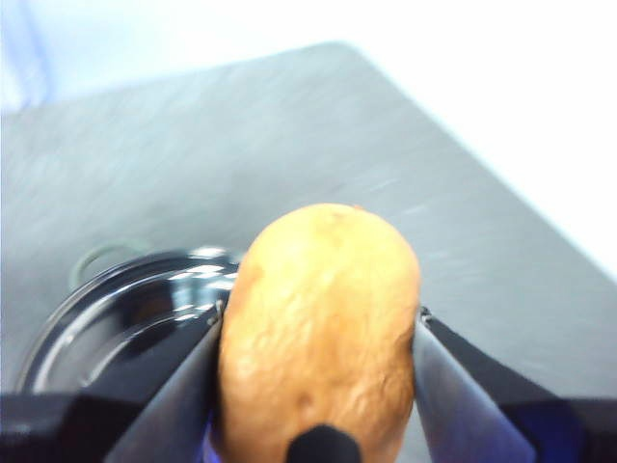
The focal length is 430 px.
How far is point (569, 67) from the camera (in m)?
0.60
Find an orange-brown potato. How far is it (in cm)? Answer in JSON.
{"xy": [315, 338], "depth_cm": 10.6}
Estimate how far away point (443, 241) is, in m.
0.62
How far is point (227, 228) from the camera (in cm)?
57.6
